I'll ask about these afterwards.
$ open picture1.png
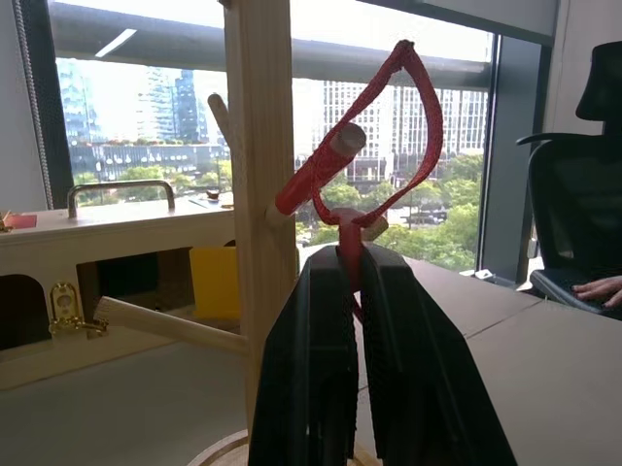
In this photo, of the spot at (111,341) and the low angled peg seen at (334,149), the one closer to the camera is the low angled peg seen at (334,149).
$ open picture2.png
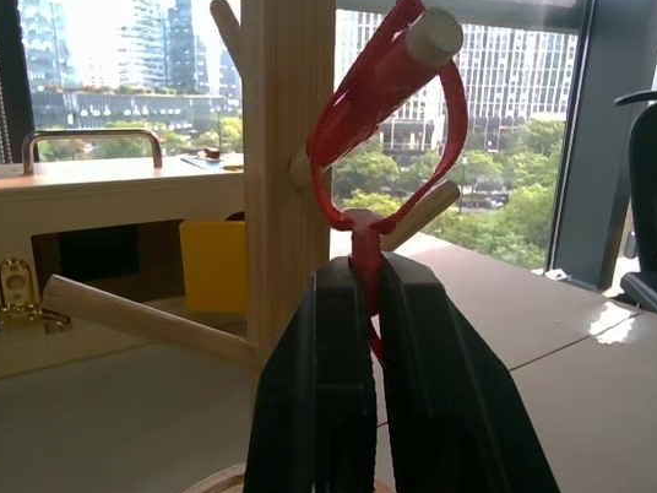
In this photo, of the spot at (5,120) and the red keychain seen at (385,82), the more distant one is the spot at (5,120).
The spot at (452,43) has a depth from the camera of 83 mm.
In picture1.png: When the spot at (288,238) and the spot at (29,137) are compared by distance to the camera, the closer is the spot at (288,238).
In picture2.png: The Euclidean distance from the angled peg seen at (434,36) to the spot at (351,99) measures 20 mm.
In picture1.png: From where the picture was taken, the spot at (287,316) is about 72 mm away.
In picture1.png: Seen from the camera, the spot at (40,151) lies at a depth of 669 mm.
